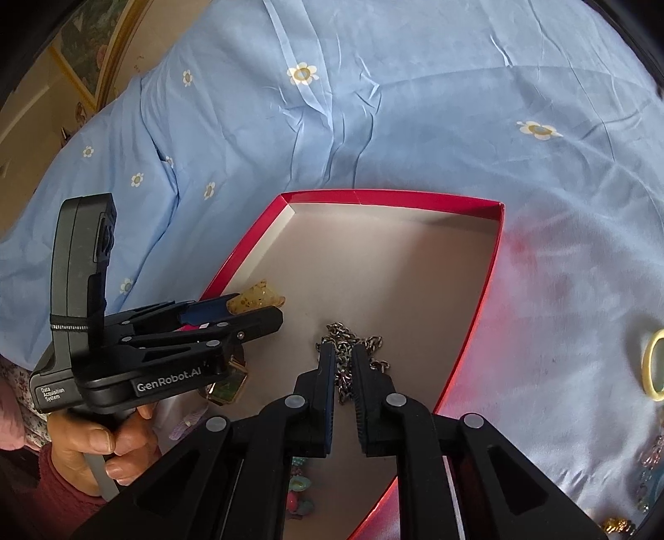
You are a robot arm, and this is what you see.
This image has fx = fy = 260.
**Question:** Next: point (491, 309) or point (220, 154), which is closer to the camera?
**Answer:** point (491, 309)

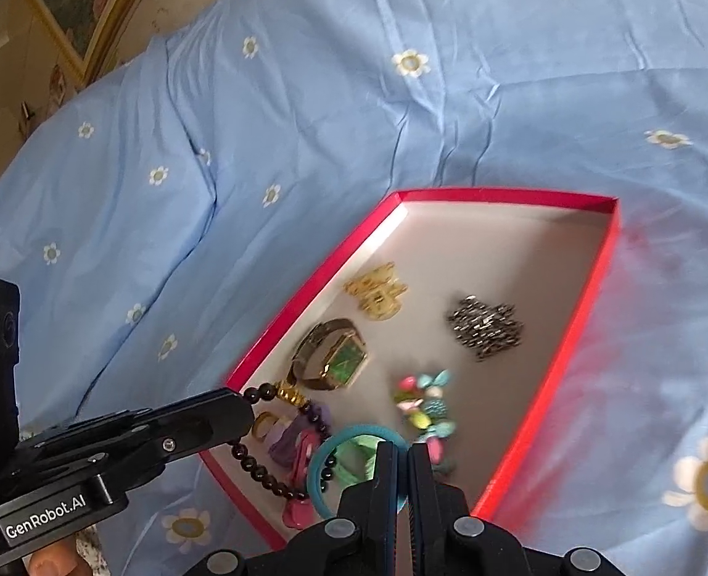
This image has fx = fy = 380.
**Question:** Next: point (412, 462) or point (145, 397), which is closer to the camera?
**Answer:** point (412, 462)

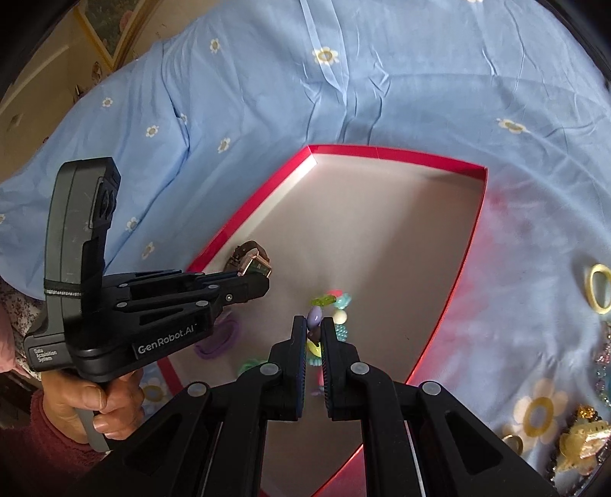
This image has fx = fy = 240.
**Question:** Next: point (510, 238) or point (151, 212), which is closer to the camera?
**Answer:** point (510, 238)

